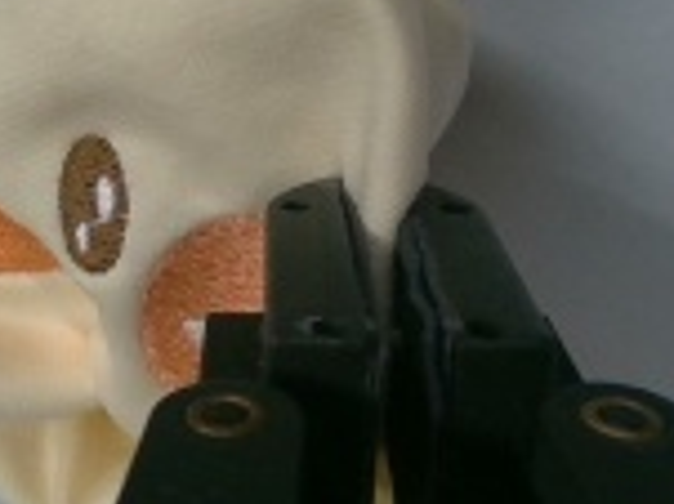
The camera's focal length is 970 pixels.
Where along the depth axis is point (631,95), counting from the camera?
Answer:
6.1 inches
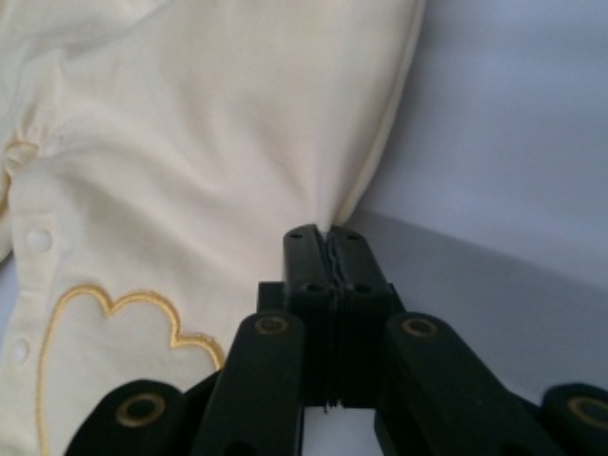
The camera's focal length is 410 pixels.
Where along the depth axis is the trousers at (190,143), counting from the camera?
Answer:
5.9 inches
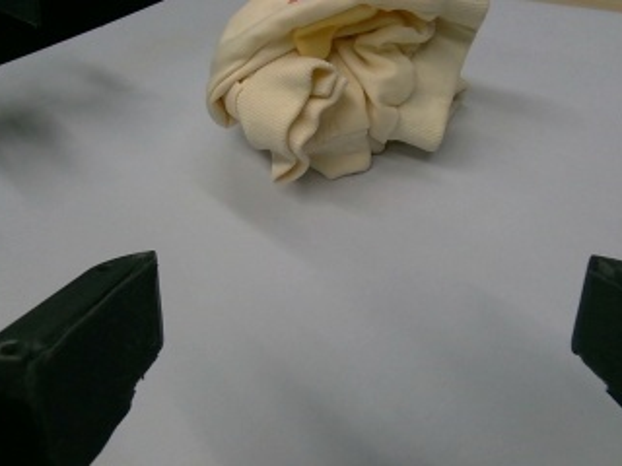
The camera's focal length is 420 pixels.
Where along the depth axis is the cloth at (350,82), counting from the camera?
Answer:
8.5 inches
